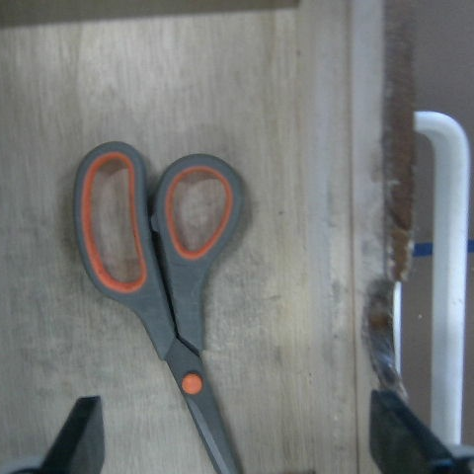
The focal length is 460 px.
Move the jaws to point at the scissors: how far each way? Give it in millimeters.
left: 29, up: 24
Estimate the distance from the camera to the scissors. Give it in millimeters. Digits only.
215
